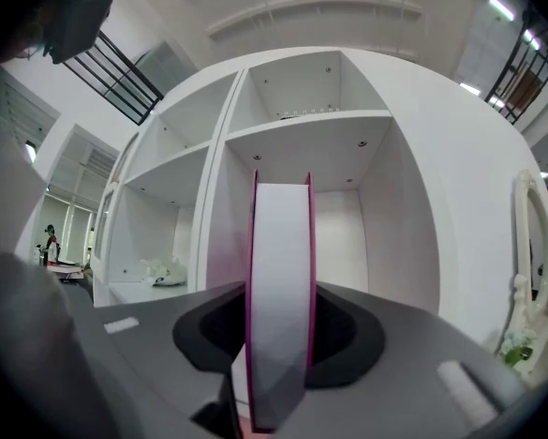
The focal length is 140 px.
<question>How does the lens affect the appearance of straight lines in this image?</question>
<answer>The wide-angle lens makes straight lines appear noticeably curved.</answer>
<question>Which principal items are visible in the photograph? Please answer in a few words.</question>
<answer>Gripper, pink-edged white object, white shelves, plastic bag, dark railings</answer>
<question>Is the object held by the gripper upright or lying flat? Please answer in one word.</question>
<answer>Upright</answer>
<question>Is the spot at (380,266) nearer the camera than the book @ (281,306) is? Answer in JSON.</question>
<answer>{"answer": false}</answer>
